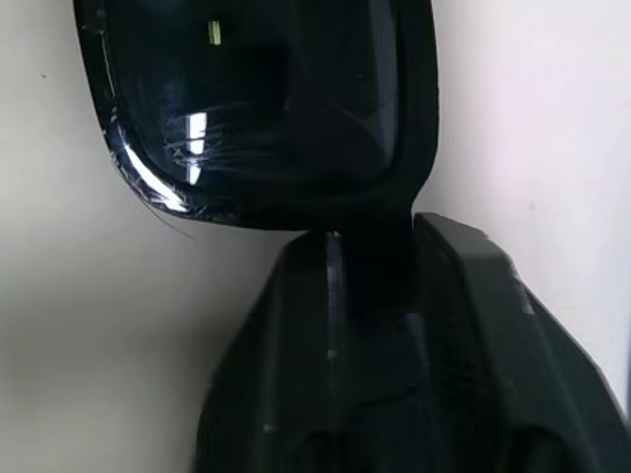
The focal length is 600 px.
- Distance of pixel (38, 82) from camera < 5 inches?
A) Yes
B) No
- A)
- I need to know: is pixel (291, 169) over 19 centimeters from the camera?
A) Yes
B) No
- B)
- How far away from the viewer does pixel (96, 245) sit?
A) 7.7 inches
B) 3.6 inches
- B)
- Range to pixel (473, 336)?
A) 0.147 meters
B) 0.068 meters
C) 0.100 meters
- B)
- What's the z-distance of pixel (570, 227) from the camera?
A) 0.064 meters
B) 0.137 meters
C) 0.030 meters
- B)
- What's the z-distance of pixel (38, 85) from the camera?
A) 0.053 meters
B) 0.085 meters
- B)
